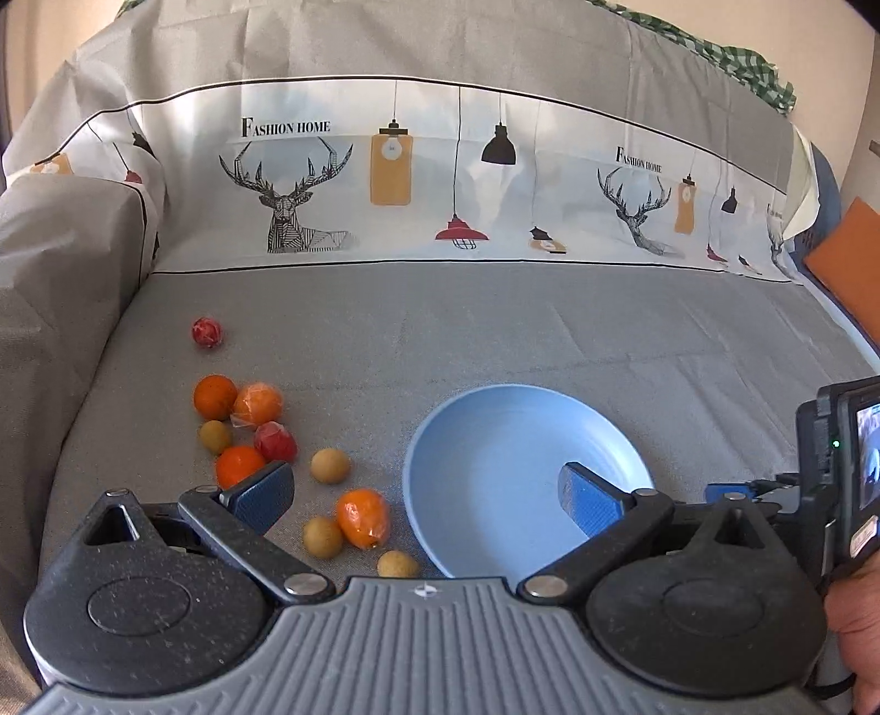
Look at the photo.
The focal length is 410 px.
Q1. Bucketing x into two bins where bin 0 is the left half, which does the red fruit at (273, 440) fall in, column 0 or column 1?
A1. column 0

Q2. If this photo were mirrored left to right, would the orange fruit at (215, 393) end up on the right half?
A2. yes

